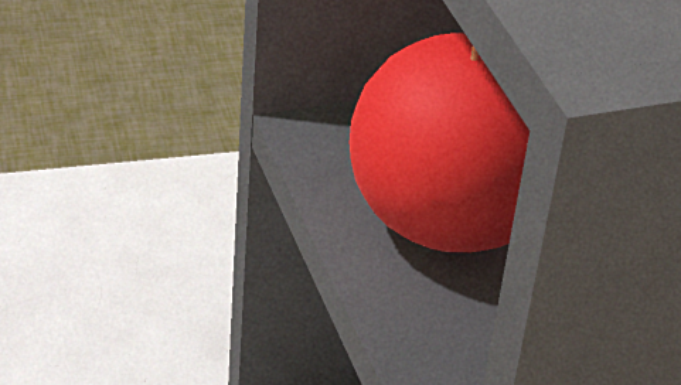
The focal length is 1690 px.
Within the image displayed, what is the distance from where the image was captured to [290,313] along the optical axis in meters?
0.788

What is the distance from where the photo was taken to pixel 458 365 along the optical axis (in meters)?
0.601

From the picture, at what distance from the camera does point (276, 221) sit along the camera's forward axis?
748mm

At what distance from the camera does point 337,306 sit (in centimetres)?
62.8

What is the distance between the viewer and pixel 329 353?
81.4 centimetres

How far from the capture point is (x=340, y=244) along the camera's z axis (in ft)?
2.121

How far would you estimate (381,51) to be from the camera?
70.6 centimetres

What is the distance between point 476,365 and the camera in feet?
1.974
